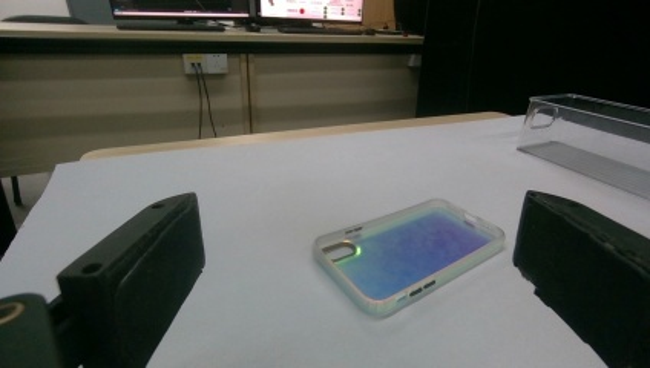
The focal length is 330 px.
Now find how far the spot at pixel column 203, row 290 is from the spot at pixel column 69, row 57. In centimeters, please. Roughly 134 cm
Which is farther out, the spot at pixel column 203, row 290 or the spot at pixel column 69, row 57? The spot at pixel column 69, row 57
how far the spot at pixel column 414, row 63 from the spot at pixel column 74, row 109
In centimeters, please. Roughly 161 cm
